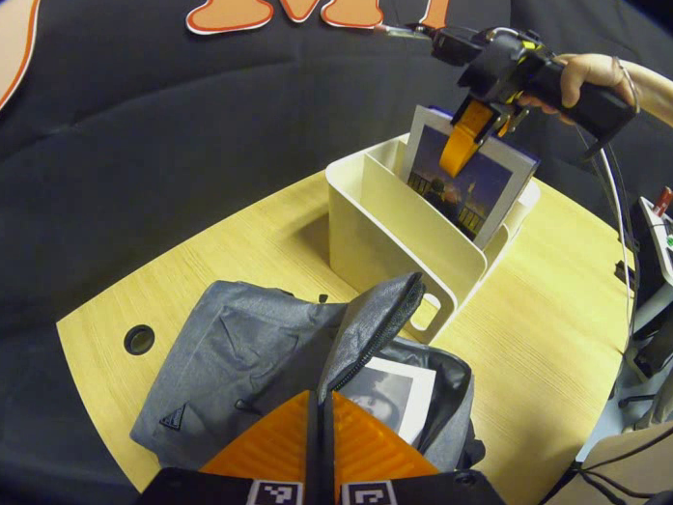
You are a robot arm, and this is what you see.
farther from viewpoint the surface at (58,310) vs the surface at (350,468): the surface at (58,310)
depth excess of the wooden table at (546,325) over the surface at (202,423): 15.2 centimetres
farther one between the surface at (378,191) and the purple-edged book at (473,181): the surface at (378,191)
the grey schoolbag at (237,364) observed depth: 34.7 centimetres
